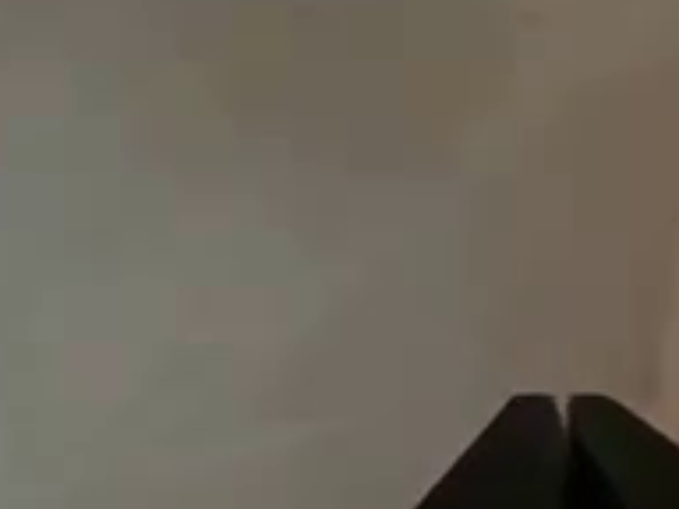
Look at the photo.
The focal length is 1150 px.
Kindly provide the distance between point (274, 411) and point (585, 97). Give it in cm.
6
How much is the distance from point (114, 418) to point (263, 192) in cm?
4
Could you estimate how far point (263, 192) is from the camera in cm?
13
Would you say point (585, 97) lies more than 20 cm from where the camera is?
no
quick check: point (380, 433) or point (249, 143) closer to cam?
point (249, 143)
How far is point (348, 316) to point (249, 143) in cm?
3
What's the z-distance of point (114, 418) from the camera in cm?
15
